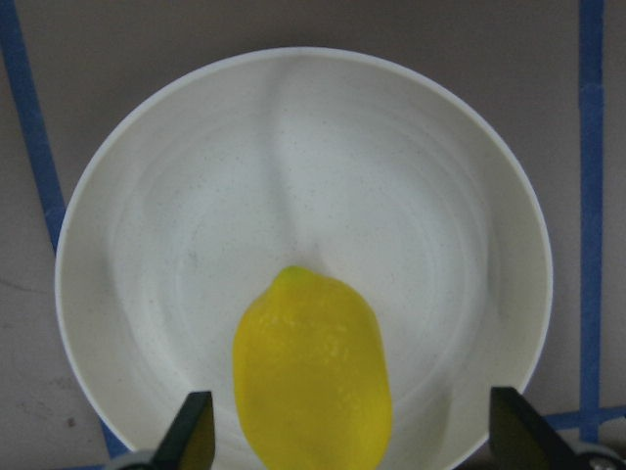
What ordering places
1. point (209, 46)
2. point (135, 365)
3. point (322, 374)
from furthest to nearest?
point (135, 365), point (209, 46), point (322, 374)

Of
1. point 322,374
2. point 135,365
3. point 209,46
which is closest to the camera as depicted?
point 322,374

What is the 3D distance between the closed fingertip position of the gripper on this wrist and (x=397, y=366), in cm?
6.2

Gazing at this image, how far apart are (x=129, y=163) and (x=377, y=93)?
99mm

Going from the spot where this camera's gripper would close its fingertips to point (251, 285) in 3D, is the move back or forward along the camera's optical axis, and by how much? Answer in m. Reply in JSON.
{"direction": "forward", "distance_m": 0.044}

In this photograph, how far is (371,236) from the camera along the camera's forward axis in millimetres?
200

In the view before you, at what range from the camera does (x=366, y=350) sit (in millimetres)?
161

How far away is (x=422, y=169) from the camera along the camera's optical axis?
191 mm

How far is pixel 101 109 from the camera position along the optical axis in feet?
0.618

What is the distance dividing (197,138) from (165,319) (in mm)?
83

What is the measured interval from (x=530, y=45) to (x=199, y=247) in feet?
0.532

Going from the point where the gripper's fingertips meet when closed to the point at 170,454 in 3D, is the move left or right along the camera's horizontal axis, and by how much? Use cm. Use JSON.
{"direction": "left", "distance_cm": 4.7}

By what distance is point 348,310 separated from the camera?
165 mm

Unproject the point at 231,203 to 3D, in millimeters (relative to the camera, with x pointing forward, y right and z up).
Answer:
(195, -36, 14)

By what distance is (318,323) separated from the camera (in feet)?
0.517

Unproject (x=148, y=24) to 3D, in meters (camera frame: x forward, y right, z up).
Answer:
(0.181, -0.066, 0.084)

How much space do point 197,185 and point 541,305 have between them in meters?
0.152

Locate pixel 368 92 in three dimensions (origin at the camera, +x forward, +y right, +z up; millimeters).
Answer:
(176, 21, 55)

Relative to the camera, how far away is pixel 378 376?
0.527 feet

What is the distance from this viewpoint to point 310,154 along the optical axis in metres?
0.191

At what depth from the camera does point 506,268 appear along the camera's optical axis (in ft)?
0.641

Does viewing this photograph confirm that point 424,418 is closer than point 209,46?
No

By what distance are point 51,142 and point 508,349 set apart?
215 millimetres

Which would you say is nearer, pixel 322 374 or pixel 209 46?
pixel 322 374

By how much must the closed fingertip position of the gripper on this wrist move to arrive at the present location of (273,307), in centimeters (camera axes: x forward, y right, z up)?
(0.4, -2.7, 3.1)

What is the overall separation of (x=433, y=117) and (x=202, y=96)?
0.088 meters
